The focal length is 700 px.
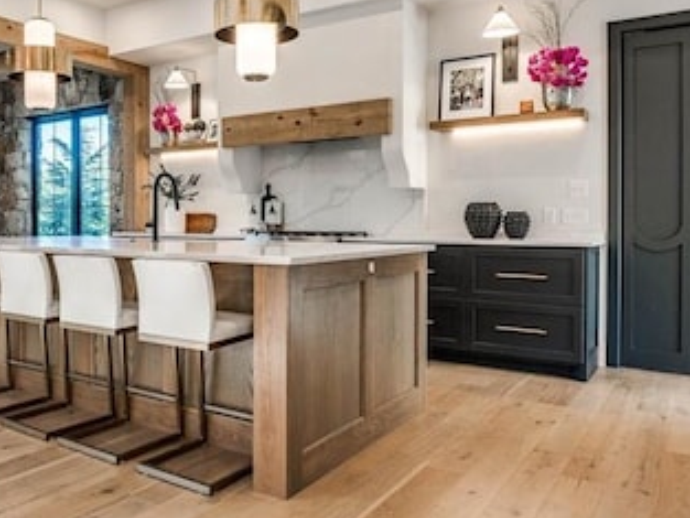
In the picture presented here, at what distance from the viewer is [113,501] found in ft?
8.15

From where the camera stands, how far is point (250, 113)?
5867 mm

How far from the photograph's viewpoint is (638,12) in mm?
4991

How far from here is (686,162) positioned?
4.91 m

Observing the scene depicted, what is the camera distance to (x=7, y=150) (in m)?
8.64

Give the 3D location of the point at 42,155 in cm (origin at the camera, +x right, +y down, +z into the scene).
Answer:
(-386, -132, 834)

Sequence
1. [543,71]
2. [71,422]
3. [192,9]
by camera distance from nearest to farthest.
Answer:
[71,422] → [543,71] → [192,9]

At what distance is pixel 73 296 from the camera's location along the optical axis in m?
3.08

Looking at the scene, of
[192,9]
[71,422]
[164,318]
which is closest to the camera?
[164,318]

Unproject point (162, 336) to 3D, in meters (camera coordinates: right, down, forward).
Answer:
(-0.76, 0.32, 2.80)

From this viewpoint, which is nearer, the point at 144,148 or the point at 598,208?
the point at 598,208

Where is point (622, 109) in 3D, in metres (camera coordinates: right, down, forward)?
(1.81, -1.02, 5.07)

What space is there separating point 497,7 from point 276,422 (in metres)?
3.92

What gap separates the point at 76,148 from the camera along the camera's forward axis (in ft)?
26.2

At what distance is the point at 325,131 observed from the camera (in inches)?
217

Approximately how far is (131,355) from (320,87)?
3.00 meters

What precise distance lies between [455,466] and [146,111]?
202 inches

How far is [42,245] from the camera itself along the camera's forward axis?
344 centimetres

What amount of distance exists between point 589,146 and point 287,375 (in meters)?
3.39

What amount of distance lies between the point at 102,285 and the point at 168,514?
1.07 meters

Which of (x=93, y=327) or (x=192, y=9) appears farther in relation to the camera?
(x=192, y=9)

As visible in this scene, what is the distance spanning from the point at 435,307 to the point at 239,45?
8.66 feet

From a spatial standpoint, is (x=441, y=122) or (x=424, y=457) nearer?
(x=424, y=457)
